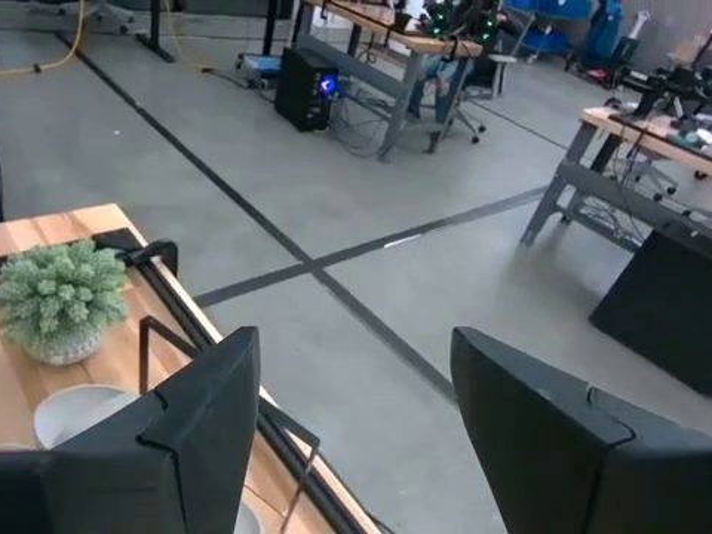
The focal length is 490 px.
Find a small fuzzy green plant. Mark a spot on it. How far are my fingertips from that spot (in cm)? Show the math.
Where the fingertips would meet: pixel (368, 346), depth ≈ 10.9 cm
Small fuzzy green plant: pixel (55, 303), depth ≈ 53.0 cm
Forward = object depth - fingertip depth = 53.0 - 10.9 = 42.1 cm
Right of the fingertips ≈ -30.4 cm
Down from the fingertips ≈ 2.5 cm
Distance = √(forward² + right² + down²) = √(42.1² + (-30.4)² + 2.5²) = 52.0 cm
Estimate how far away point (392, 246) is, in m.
2.69
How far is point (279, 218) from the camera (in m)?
2.68
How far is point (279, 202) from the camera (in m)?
2.82
